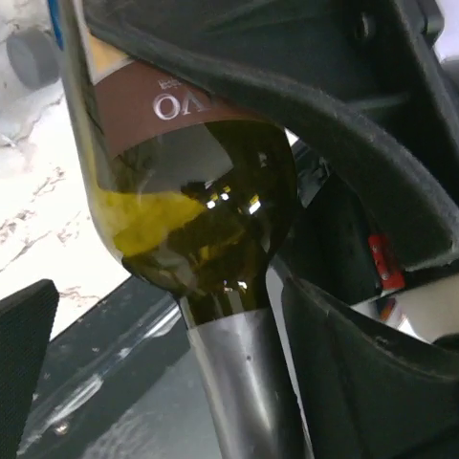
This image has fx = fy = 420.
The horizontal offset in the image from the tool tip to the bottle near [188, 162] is 0.7 cm right.
